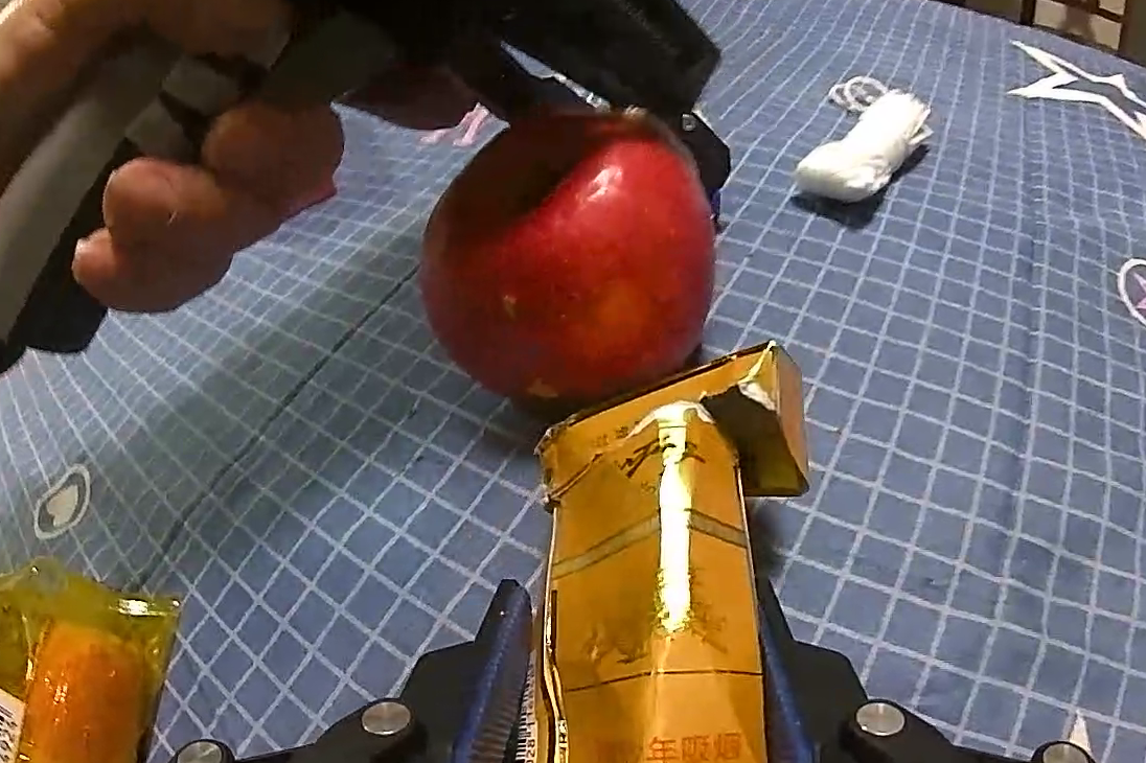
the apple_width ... 2.8 in.
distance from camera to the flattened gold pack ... 3.7 in.
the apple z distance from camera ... 5.3 in.
